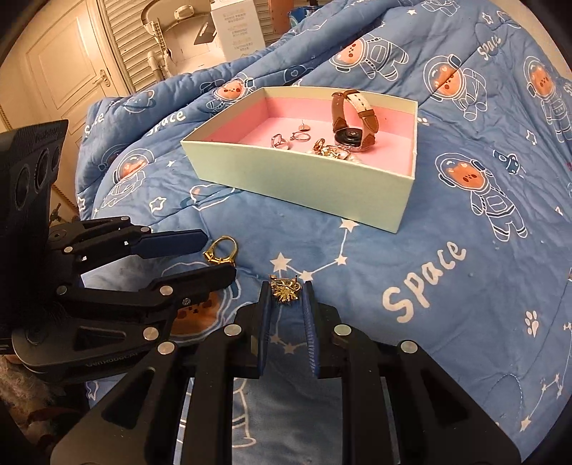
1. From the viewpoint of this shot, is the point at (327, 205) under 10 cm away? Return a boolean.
False
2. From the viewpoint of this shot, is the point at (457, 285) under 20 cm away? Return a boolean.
True
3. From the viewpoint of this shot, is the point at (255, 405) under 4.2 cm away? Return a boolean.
False
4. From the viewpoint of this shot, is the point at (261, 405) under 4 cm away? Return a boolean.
False
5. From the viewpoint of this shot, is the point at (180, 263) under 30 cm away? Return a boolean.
True
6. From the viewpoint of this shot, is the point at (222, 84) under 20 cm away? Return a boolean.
False
